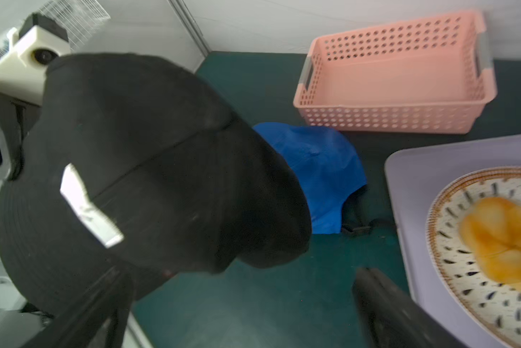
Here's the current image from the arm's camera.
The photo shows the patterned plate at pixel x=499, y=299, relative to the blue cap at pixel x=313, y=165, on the right.
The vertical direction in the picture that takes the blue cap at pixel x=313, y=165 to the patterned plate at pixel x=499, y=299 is down.
